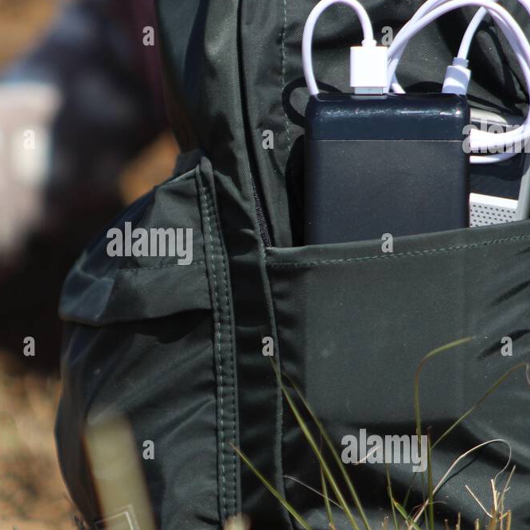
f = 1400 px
The vector from the backpack front pocket at column 153, row 362 to the coiled white cable at column 460, row 65 has a length of 19.2 centimeters.
Along the camera's viewing axis, the coiled white cable at column 460, row 65 is 62.3 centimeters out.
The distance separating the black power bank at column 384, row 165 and the spot at column 112, row 415 is roughly 16.6 centimeters.
The camera is separated from the backpack front pocket at column 153, row 362 by 64.1 centimeters.
